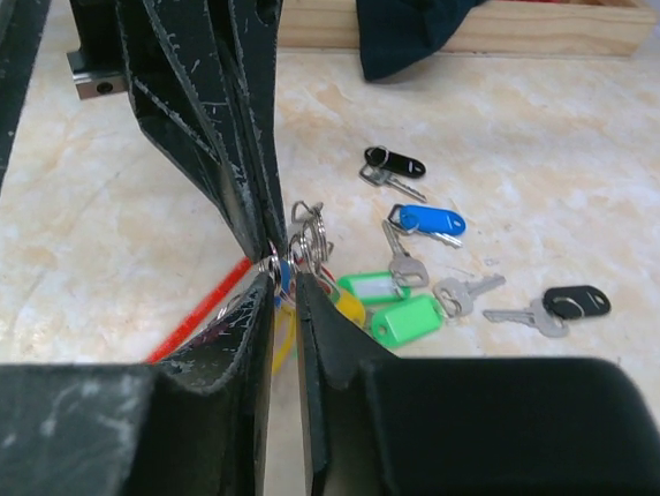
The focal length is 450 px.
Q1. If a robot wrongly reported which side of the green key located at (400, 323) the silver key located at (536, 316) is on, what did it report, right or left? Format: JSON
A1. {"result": "left"}

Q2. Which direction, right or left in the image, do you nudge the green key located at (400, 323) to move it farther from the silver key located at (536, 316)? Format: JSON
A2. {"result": "left"}

